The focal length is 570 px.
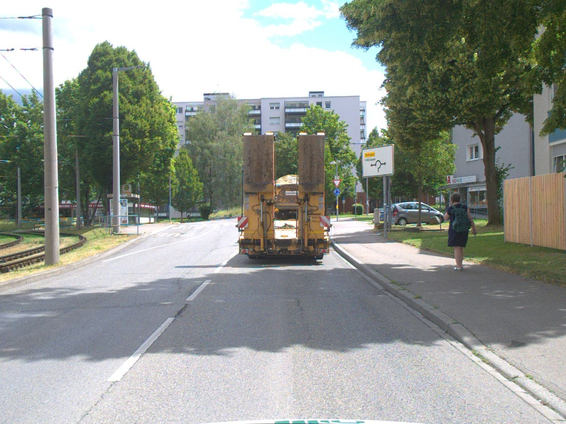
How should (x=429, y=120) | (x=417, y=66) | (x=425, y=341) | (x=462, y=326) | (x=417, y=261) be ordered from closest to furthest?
(x=425, y=341) → (x=462, y=326) → (x=417, y=66) → (x=417, y=261) → (x=429, y=120)

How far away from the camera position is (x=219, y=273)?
13963mm

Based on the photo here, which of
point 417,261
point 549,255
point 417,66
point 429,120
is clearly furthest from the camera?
point 429,120

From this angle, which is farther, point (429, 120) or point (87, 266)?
point (429, 120)

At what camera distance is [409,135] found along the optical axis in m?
28.6

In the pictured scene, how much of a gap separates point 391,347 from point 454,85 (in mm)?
20963

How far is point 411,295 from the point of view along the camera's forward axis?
377 inches

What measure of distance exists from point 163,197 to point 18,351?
56.8 m

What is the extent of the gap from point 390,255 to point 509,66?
21.2 feet

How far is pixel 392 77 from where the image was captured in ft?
36.6

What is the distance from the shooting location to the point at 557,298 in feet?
28.7

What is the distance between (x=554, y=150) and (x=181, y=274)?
17066 mm

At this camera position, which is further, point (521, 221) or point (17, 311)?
point (521, 221)

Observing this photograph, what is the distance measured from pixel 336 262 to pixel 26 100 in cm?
5977

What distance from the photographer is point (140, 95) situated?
46127 mm

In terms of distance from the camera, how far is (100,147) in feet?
144

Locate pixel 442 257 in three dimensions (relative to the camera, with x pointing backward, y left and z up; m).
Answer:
(-16.04, -4.49, -1.21)

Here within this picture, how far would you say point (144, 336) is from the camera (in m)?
6.88

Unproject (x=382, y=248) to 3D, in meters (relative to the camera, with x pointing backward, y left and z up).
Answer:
(-19.87, -3.46, -1.22)

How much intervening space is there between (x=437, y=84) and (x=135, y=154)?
86.2 ft

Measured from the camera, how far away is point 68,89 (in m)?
52.0

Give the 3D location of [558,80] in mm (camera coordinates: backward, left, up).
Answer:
(-13642, -6617, 3023)

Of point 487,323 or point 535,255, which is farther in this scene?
point 535,255
